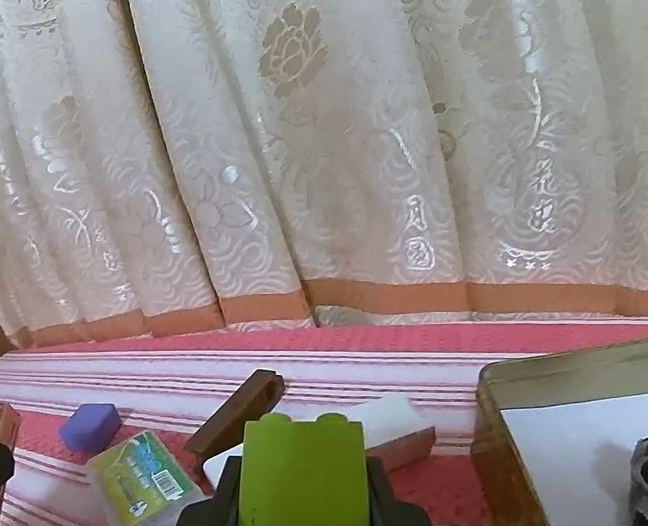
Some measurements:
- What depth does the camera see the point at [448, 496] at?
- ~0.188 m
- What depth does the camera see the point at [437, 61] at?
- ~0.322 m
- What depth does the camera see the point at [482, 35] at?
- ~0.296 m
- What depth does the camera see the point at [578, 343] at?
- ~0.311 m
- What depth does the camera see the point at [236, 283] at?
- ~0.400 m
- What depth does the camera see the point at [258, 9] at?
- ~0.345 m
- Find the real distance, not the image one, between the point at [482, 35] and the point at [578, 343].
- ~0.268 m
- Give me the direct distance from the point at [499, 345] to the point at [258, 9].
- ~0.369 m
